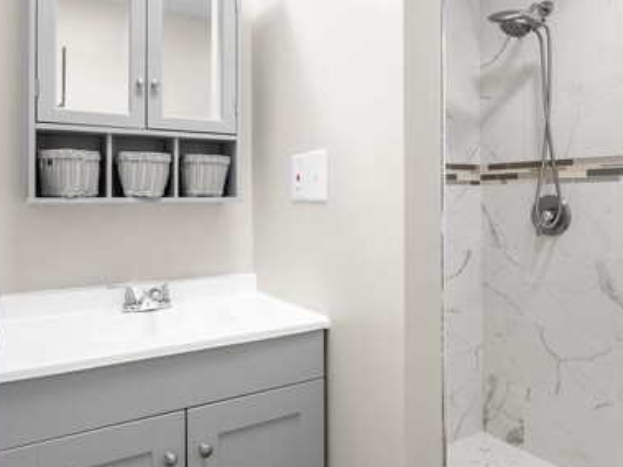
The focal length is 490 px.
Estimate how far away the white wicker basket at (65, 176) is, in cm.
134.2
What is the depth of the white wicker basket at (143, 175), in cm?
143.9
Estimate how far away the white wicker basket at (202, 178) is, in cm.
155.1
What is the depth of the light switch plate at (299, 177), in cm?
146.1
